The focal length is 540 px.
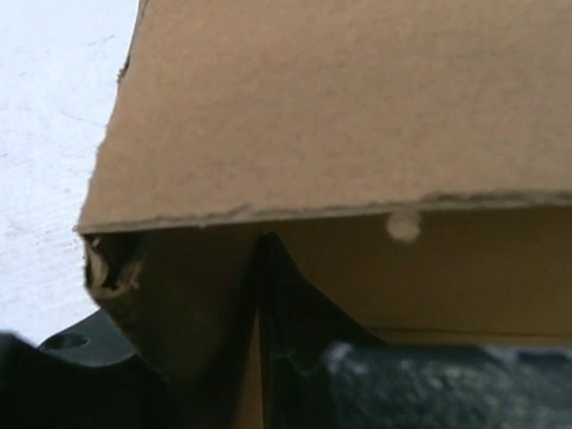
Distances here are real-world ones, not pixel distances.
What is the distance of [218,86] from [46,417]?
46mm

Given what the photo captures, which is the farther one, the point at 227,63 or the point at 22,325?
the point at 22,325

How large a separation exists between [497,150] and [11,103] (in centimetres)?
30.4

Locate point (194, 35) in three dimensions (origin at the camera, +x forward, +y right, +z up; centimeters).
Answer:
(7.8, -1.4, 2.7)

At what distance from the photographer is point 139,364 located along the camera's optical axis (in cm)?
5.8

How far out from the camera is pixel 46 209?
0.265 metres

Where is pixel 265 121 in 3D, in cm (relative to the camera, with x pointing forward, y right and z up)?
(6.7, -0.3, 1.2)

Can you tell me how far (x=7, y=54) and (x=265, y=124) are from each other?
0.312 metres

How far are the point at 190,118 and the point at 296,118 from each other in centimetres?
1.4

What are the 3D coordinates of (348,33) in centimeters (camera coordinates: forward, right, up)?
(7.5, 0.9, 2.6)

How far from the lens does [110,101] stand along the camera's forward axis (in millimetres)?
290

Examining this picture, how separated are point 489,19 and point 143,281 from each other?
0.195 feet

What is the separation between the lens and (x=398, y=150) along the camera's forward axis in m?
0.063

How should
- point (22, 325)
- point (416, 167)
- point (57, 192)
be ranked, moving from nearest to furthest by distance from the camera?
1. point (416, 167)
2. point (22, 325)
3. point (57, 192)

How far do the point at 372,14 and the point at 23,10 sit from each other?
329 mm

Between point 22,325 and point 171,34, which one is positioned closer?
point 171,34

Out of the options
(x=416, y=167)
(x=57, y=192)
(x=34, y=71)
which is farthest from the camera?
(x=34, y=71)

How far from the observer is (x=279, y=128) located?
0.218ft

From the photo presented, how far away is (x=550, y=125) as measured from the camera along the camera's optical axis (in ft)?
0.211

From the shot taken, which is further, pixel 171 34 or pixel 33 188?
pixel 33 188

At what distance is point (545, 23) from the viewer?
7.4 centimetres

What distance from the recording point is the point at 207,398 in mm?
94

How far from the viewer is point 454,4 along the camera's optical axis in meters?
0.078
